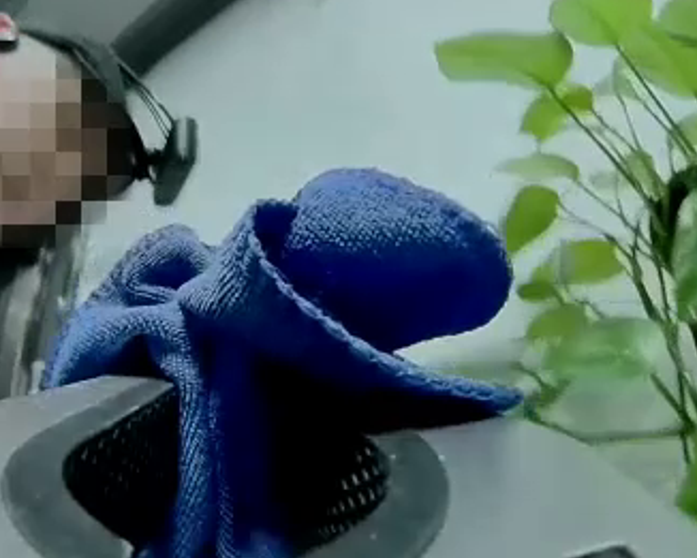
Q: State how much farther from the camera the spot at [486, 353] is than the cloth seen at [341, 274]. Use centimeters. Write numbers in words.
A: Thirty-five centimetres.
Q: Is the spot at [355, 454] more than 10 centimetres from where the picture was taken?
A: No.
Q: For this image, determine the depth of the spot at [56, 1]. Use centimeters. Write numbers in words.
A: Seventy-eight centimetres.
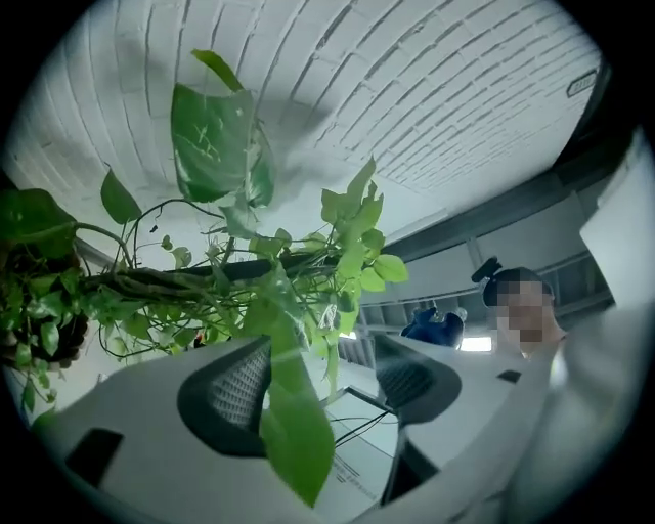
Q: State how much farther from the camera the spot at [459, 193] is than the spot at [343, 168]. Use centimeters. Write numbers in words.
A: Forty-three centimetres.
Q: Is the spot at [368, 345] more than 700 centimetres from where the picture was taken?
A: No.
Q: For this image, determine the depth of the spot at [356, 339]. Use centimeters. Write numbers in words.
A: Three hundred seventy-six centimetres.
